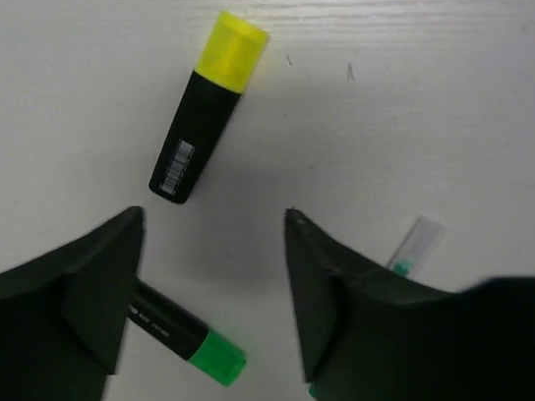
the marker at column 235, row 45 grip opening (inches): 1.0
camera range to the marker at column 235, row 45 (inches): 7.3
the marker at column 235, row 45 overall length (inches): 4.1
